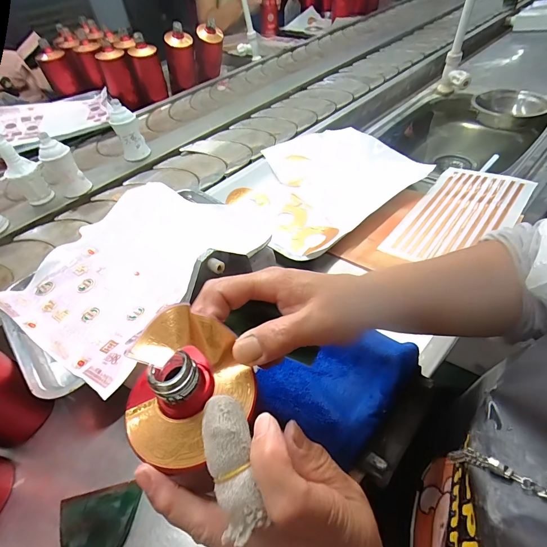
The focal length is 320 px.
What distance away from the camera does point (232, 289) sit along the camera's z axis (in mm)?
214

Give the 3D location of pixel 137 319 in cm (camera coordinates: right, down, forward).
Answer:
(-17.4, 5.9, 41.5)

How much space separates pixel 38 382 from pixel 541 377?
44.4 cm

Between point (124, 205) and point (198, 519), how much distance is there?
0.535 m

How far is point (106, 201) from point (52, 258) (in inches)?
8.13

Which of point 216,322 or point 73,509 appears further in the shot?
point 73,509

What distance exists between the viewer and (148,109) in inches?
41.43

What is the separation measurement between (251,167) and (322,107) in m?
0.361

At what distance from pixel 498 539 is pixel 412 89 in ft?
3.802

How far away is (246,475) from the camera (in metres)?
0.156

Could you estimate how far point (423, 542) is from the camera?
0.293 metres

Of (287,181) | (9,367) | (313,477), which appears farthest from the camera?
(287,181)

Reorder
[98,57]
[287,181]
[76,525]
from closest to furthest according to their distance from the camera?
[76,525]
[287,181]
[98,57]

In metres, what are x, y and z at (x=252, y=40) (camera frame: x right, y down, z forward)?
(-0.089, -0.988, 1.371)

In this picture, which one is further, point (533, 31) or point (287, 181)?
point (533, 31)

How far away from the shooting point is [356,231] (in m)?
0.514

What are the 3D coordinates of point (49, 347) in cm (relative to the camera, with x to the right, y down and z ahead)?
(-27.9, 9.2, 40.3)

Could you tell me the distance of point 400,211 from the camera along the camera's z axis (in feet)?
1.821

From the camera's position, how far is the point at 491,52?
44.03 inches

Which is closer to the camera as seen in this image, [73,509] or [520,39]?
[73,509]

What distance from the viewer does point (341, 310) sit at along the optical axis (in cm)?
22.5

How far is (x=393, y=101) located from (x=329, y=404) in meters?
0.851

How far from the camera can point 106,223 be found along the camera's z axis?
1.823 ft
